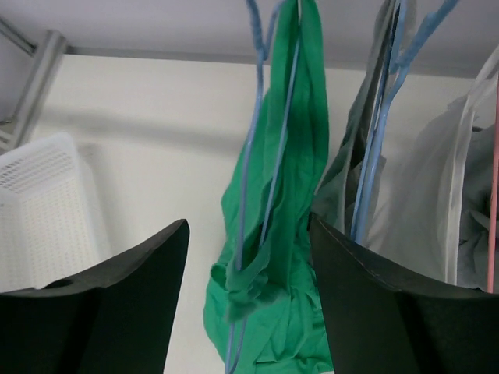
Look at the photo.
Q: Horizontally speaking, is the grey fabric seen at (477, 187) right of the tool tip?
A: yes
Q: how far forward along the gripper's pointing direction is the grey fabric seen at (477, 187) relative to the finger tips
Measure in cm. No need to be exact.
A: 18
